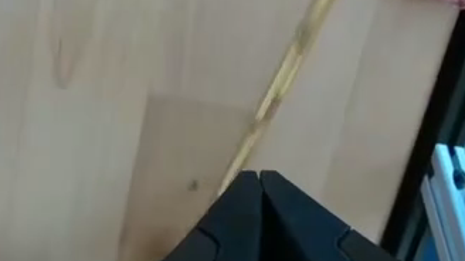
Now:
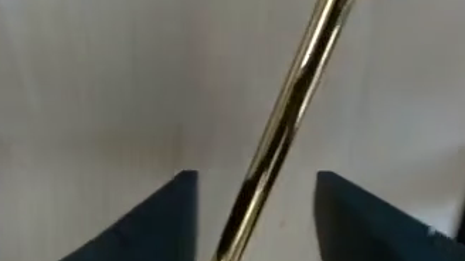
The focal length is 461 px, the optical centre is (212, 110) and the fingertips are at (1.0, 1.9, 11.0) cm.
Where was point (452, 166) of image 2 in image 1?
[391, 166]
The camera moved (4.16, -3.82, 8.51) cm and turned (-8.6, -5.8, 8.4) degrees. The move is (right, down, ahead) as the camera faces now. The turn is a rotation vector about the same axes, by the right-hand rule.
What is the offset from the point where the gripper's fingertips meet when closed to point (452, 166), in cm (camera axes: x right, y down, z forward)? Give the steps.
Match in image 1: (391, 166)
Lens distortion: small
With the camera's turn undone = (391, 166) rotated by (8.6, 5.8, -8.4) degrees = (448, 66)
Shift in y = 66 - 166 = -100 px
Pixels from centre = 66 - 110 = -44 px
Depth = (focal length · move down - pixels from centre · move ahead) / shift = (461 · (-3.82) - (-44) · 8.51) / (-100) = (-1761.02 - (-374.44)) / (-100) = -1386.58 / (-100) = 13.9 cm
Right of the camera = (x - centre x) · depth / focal length = (452 - 212) · 13.9 / 461 = 7.2 cm
Down from the camera = (y - centre y) · depth / focal length = (166 - 110) · 13.9 / 461 = 1.7 cm
Offset = (right, down, depth) - fingertips = (7.2, 1.7, 13.9) - (1.0, 1.9, 11.0) = (6.2, -0.2, 2.9) cm
Between the fingers? no
